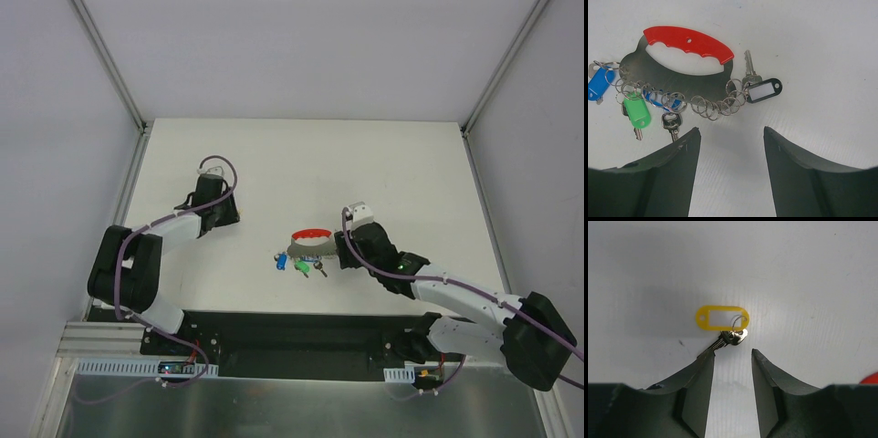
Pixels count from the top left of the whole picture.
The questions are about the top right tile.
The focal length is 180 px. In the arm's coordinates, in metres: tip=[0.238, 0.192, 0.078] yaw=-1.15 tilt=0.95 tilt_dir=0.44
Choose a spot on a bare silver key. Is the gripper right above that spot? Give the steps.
Bare silver key: pixel (671, 124)
Spot straight below the gripper: (734, 128)
Gap right in the image ≈ -0.077 m
Gap up in the image ≈ 0.005 m
Image right, in the arm's axes = (cos(yaw), sin(yaw)) = (cos(-1.15), sin(-1.15)) = (0.408, -0.913)
Image up, in the arm's axes = (-sin(yaw), cos(yaw)) = (0.913, 0.408)
Move = gap right × image right + gap up × image up = -0.077 × (0.408, -0.913) + 0.005 × (0.913, 0.408) = (-0.027, 0.072) m
Goal = tip + move = (0.238, 0.192) + (-0.027, 0.072) = (0.211, 0.264) m
Length of the move = √((-0.027)² + 0.072²) = 0.077 m
Lined up (within 0.02 m)? 0.077 ≥ 0.02, so no
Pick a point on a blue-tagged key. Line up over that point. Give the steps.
Blue-tagged key: pixel (597, 86)
Spot straight below the gripper: (734, 128)
Gap right in the image ≈ -0.168 m
Gap up in the image ≈ 0.052 m
Image right, in the arm's axes = (cos(yaw), sin(yaw)) = (cos(-1.15), sin(-1.15)) = (0.408, -0.913)
Image up, in the arm's axes = (-sin(yaw), cos(yaw)) = (0.913, 0.408)
Move = gap right × image right + gap up × image up = -0.168 × (0.408, -0.913) + 0.052 × (0.913, 0.408) = (-0.021, 0.175) m
Goal = tip + move = (0.238, 0.192) + (-0.021, 0.175) = (0.217, 0.367) m
Length of the move = √((-0.021)² + 0.175²) = 0.176 m
Already lined up (within 0.02 m)? 0.176 ≥ 0.02, so no
